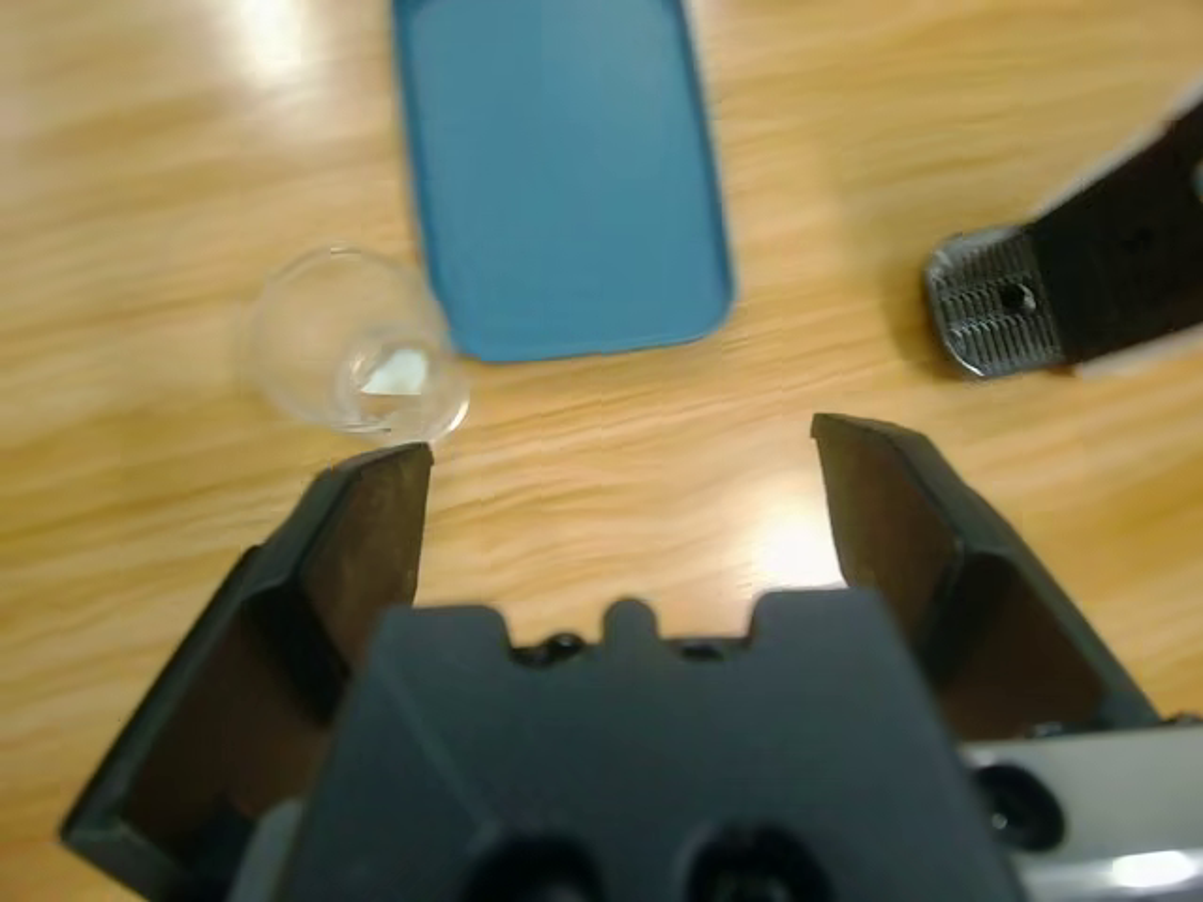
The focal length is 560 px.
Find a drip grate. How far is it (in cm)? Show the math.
Pixel: (997, 320)
Endpoints: (967, 235), (1010, 372)
Size in the image = sqrt((1010 - 967)^2 + (372 - 235)^2) = 144 px
Physical size ≈ 8.3 cm
Distance from the camera = focal length * physical size / size in the image = 560 * 8.3 / 144 = 32.3 cm
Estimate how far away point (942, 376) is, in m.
0.337
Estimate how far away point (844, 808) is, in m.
0.041
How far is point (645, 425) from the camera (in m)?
0.314
